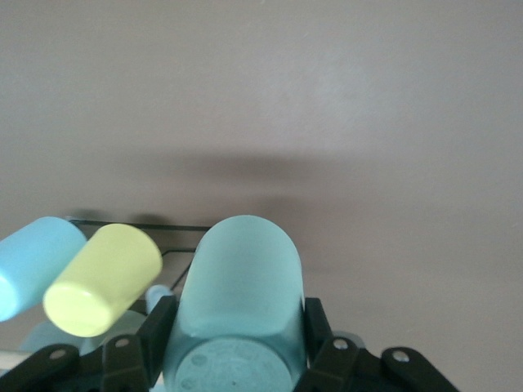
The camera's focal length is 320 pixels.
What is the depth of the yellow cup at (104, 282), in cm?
28.9
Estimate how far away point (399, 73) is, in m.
0.341
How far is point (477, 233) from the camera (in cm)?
37.3
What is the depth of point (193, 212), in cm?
39.6
